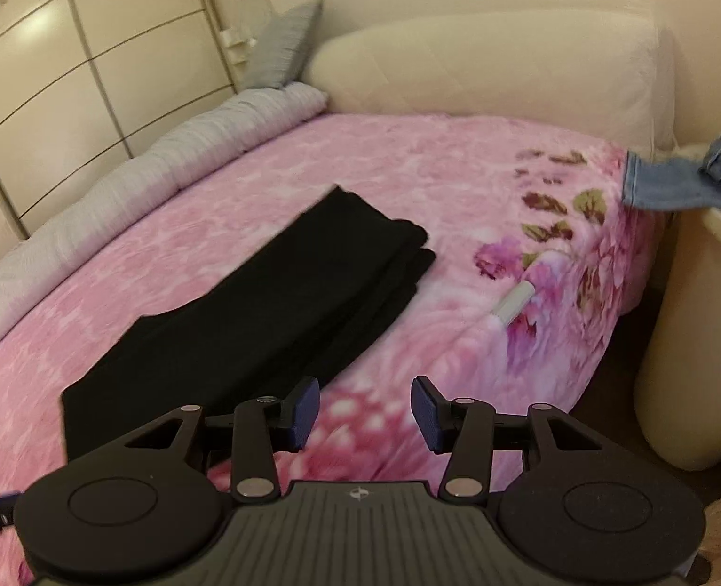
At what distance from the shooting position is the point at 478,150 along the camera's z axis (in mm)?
517

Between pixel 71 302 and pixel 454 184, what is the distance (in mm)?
807

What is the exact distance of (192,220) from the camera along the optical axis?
0.688 metres

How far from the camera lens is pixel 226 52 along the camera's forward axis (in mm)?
1606

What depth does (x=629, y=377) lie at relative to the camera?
0.671 m

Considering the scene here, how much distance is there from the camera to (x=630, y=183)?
0.352 meters

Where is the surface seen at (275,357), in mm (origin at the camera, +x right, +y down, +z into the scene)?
(-61, 46, 246)

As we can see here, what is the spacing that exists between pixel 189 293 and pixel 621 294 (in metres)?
0.625

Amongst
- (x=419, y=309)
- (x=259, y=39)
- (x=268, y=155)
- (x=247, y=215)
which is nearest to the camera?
(x=419, y=309)

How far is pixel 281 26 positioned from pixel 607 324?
1302 mm

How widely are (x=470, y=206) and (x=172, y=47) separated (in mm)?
2181

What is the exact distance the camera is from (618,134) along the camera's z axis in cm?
44.9

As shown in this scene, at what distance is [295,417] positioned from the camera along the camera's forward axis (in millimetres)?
93

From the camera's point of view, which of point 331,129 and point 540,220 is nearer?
point 540,220

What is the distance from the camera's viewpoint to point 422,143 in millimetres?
612

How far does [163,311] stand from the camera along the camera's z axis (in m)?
0.445

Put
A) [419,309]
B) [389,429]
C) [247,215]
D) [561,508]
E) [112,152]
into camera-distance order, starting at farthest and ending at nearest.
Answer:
[112,152] → [247,215] → [419,309] → [389,429] → [561,508]

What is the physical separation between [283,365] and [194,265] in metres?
0.358

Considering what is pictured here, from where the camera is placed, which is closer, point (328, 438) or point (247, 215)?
point (328, 438)

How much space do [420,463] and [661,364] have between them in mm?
567

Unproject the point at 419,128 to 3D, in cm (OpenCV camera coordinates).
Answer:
(12.6, -35.2, 69.2)

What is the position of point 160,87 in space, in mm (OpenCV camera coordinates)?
(-1192, -1244, 1606)

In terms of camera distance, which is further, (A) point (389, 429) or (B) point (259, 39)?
(B) point (259, 39)
